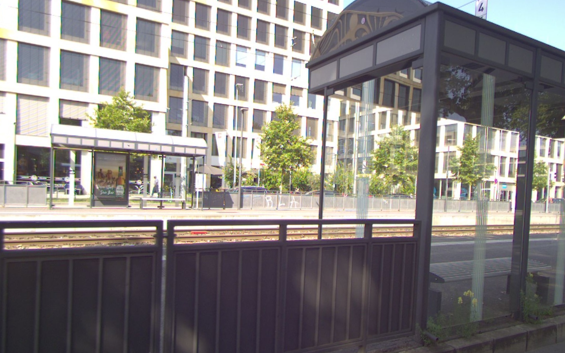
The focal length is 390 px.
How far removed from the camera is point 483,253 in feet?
24.0

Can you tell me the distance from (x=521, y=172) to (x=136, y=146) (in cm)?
5312

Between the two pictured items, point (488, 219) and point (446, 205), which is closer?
point (488, 219)

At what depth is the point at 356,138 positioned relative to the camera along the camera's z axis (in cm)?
378

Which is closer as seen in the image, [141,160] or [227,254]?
[227,254]

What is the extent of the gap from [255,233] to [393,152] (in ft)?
97.0

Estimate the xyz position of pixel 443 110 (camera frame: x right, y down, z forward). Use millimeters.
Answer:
(2370, -927, 5810)

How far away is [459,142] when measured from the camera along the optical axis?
54.8 meters

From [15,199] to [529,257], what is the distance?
16.0 meters

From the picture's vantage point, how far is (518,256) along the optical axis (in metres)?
7.19

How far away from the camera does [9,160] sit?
28.6 m

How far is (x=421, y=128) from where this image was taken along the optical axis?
10.2 feet

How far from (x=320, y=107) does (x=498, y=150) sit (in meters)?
63.7

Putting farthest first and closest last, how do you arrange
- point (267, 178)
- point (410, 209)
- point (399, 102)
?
point (267, 178) → point (399, 102) → point (410, 209)

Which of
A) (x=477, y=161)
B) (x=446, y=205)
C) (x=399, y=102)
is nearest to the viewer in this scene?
(x=399, y=102)

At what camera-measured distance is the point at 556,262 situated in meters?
6.93

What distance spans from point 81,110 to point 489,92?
26.8 meters

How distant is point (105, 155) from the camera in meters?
15.5

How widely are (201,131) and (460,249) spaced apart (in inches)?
1678

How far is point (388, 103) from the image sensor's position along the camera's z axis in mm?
5291

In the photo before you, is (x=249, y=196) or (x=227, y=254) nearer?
(x=227, y=254)

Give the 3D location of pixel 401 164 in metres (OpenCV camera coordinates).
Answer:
(11.50, -1.08, 37.91)

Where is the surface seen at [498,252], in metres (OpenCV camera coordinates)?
(4.15, 1.41, 7.47)
